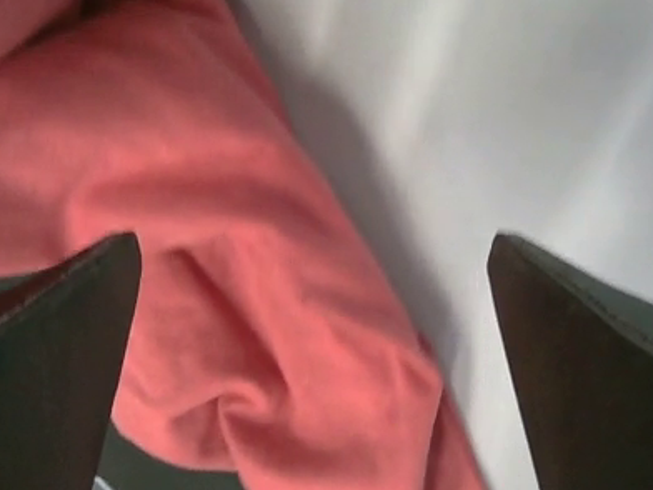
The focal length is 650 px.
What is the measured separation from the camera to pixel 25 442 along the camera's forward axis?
9.9 centimetres

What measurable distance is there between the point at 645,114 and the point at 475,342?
10.9cm

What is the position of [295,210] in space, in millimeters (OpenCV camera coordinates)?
(-14, -13, 253)

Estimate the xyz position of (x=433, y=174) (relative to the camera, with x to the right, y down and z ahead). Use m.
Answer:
(0.041, -0.027, 0.250)

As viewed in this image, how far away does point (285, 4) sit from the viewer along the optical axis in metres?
0.264

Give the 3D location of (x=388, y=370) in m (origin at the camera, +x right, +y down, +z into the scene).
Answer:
(0.024, 0.051, 0.264)

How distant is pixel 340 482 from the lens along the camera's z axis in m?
0.289

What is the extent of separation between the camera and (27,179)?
246 millimetres

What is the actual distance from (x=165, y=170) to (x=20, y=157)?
0.190ft

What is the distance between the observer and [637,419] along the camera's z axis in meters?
0.088

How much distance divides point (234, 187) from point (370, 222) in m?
0.060

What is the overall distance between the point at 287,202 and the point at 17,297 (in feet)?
0.506

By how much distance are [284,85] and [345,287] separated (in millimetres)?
92

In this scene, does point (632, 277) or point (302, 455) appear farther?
point (302, 455)

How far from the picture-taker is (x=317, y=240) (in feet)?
0.835

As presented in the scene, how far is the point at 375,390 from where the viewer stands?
269 mm

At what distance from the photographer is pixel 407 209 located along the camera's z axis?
0.853 ft

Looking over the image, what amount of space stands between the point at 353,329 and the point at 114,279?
0.140 m

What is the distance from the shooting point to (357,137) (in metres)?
0.262
